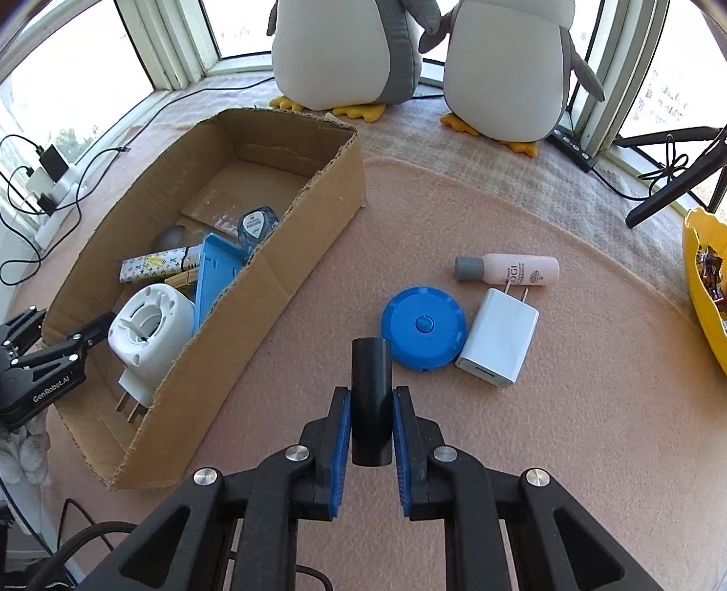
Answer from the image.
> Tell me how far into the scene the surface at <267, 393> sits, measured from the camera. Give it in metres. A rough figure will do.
Approximately 0.17 m.
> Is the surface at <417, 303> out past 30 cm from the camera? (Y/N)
N.
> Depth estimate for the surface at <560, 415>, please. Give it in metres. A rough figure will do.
Approximately 0.15 m.
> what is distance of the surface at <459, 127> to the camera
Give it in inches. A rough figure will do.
Approximately 11 in.
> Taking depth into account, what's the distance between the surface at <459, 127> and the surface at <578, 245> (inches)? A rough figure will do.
Approximately 7 in.
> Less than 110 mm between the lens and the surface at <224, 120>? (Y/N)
N.
